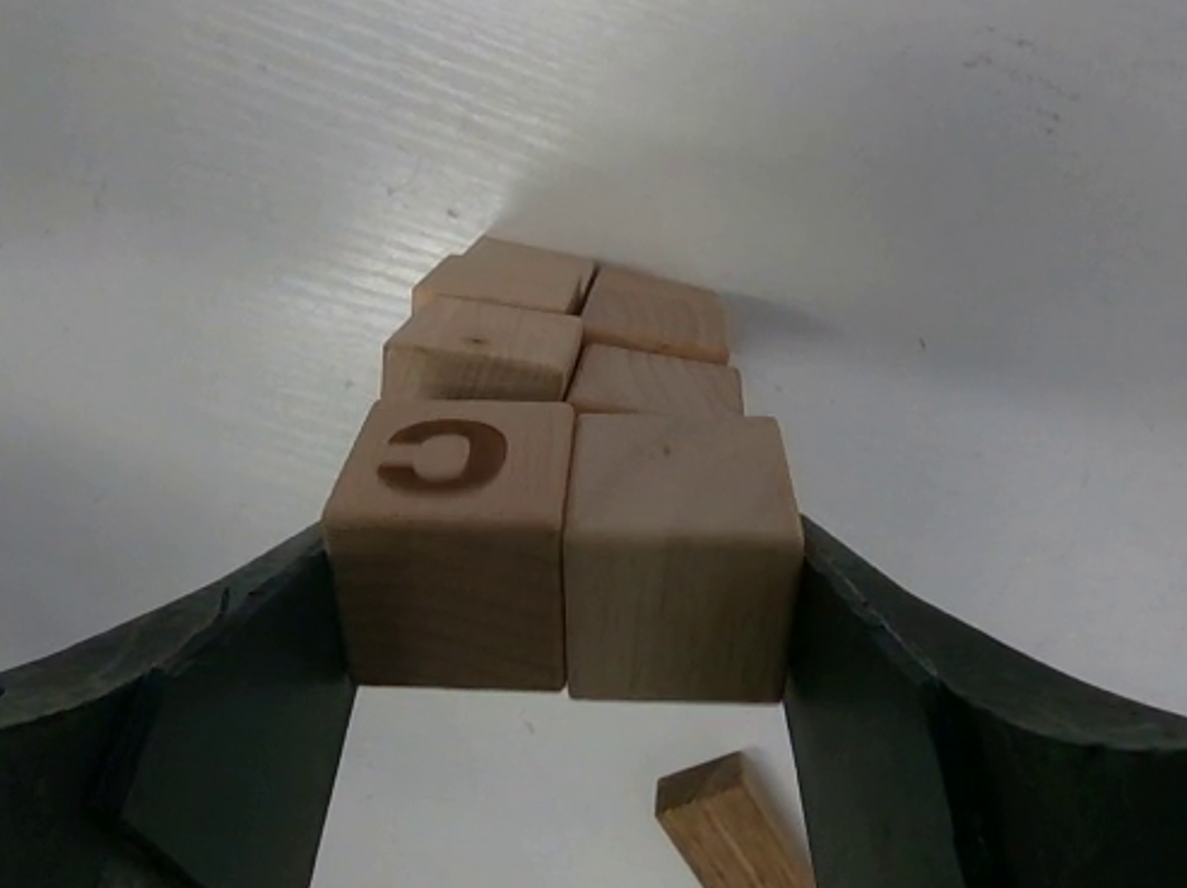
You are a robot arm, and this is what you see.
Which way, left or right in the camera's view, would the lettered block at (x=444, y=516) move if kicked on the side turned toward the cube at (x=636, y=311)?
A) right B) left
B
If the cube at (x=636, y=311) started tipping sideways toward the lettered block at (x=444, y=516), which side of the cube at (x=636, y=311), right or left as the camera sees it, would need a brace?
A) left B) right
A
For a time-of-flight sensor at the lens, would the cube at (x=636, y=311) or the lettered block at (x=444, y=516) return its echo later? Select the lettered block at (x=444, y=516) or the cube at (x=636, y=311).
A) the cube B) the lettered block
A
